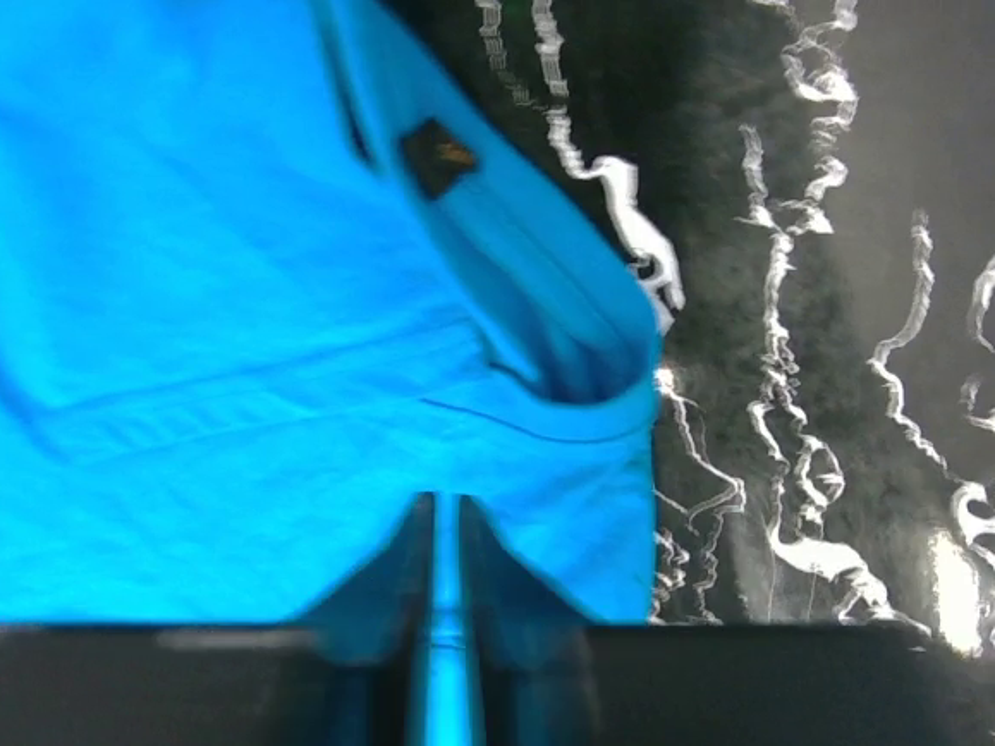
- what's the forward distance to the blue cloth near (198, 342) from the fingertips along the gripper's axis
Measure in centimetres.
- Estimated 7.0 centimeters.
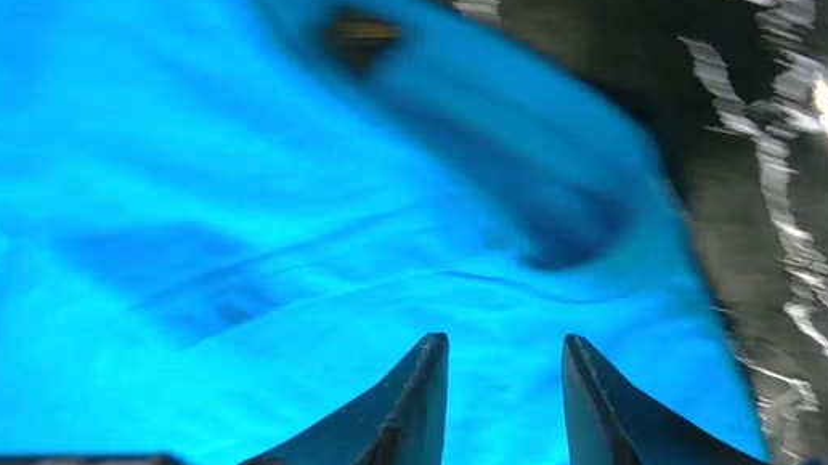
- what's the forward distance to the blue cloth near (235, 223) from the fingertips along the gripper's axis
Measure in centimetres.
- Estimated 6.0 centimeters.
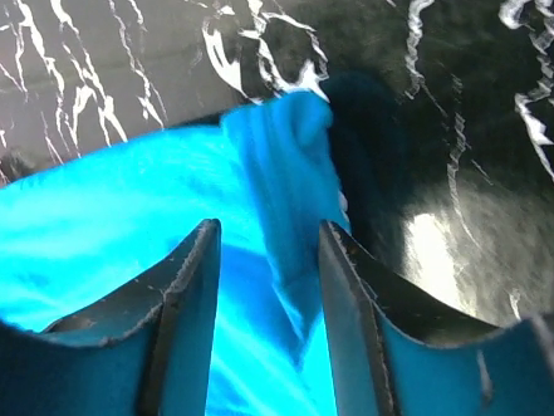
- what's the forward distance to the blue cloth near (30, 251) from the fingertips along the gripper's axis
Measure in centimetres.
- Estimated 9.1 centimeters.
